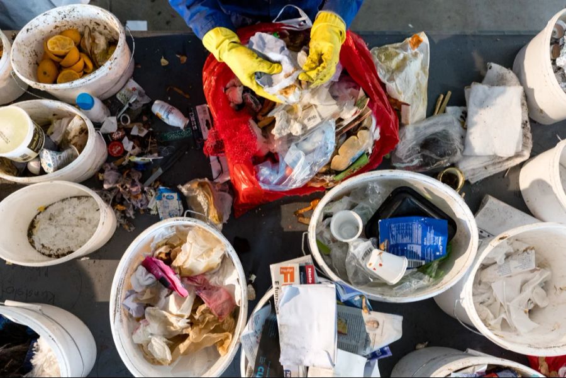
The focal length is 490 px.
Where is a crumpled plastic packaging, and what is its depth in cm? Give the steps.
Position in the image: (405, 74)
Edges: (400, 43), (414, 122)
Apparent size = sqrt((414 - 400)**2 + (122 - 43)**2) = 80 px
Actual size ~ 18.3 cm
Distance from the camera = focal length * actual size / apparent size = 490 * 18.3 / 80 = 112.1 cm
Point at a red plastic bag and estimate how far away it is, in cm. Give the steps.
Position in the image: (246, 140)
Edges: (204, 146), (383, 89)
Apparent size = sqrt((383 - 204)**2 + (146 - 89)**2) = 188 px
Actual size ~ 38.6 cm
Distance from the camera = focal length * actual size / apparent size = 490 * 38.6 / 188 = 100.6 cm
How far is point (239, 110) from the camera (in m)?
1.045
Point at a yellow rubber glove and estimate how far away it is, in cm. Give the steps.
Position in the image: (239, 58)
Edges: (208, 31), (280, 101)
Apparent size = sqrt((280 - 208)**2 + (101 - 31)**2) = 100 px
Actual size ~ 19.0 cm
Distance from the camera = focal length * actual size / apparent size = 490 * 19.0 / 100 = 93.1 cm
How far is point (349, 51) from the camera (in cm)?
100.4
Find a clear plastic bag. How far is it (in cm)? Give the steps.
Position in the image: (298, 159)
Edges: (261, 186), (335, 127)
Apparent size = sqrt((335 - 261)**2 + (186 - 127)**2) = 95 px
Actual size ~ 18.8 cm
Distance from the camera = focal length * actual size / apparent size = 490 * 18.8 / 95 = 97.0 cm
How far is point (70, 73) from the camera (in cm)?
110.6
